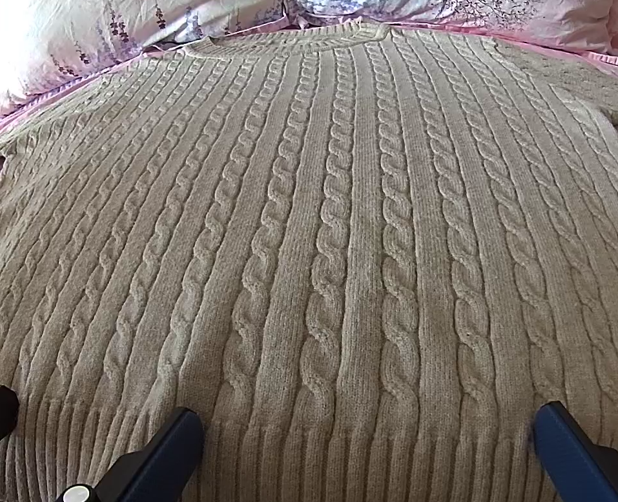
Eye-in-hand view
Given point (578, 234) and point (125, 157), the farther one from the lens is point (125, 157).
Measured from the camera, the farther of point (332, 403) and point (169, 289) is point (169, 289).
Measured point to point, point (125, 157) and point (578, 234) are 260 mm apart.
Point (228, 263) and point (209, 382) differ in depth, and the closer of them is point (209, 382).
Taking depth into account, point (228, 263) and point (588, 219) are 162 mm apart.
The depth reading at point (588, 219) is 152 mm.
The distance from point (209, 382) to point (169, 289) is 47 mm.
